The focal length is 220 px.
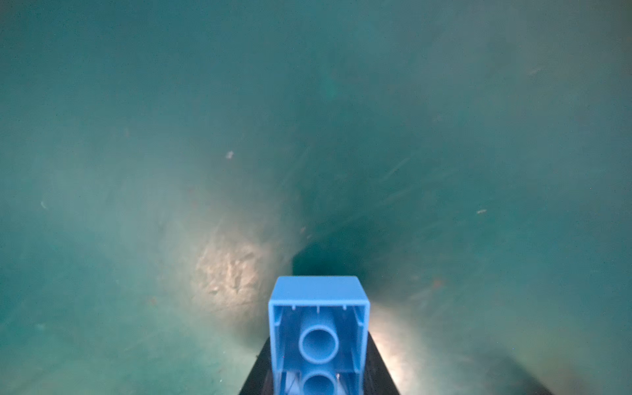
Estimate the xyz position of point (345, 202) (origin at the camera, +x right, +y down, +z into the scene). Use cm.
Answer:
(1.4, -0.1, 9.4)

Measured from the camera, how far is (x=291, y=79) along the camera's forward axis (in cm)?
8.7

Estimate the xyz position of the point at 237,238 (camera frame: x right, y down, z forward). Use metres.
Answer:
(-0.034, 0.013, 0.098)

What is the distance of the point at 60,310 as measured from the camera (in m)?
0.105

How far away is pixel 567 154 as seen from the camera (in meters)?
0.089

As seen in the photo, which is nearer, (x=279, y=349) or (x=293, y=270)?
(x=279, y=349)

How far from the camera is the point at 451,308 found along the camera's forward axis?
0.329 feet

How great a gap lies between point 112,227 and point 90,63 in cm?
6.3

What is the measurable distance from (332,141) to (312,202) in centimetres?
2.5

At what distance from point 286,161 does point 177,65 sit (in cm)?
5.5

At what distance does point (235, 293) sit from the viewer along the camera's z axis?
0.334 ft

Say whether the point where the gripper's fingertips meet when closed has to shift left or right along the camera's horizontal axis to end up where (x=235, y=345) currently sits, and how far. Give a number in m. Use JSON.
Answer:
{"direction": "left", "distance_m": 0.037}

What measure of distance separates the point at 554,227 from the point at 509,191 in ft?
0.083

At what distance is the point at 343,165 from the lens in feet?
0.302

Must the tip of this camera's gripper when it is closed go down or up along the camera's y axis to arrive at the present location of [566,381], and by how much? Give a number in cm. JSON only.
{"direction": "down", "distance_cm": 2.6}

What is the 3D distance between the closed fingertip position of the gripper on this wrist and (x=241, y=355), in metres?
0.040

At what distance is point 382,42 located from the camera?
0.084 m

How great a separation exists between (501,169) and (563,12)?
0.181 feet

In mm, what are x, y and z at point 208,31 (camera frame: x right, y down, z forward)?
(-41, -63, 85)

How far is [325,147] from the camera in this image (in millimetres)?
91

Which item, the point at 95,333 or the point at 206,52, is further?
the point at 95,333

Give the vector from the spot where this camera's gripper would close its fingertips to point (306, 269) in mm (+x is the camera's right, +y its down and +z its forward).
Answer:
(-2, -24, 5)

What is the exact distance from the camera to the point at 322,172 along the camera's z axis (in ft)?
0.304

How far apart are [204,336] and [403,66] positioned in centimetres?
14.1
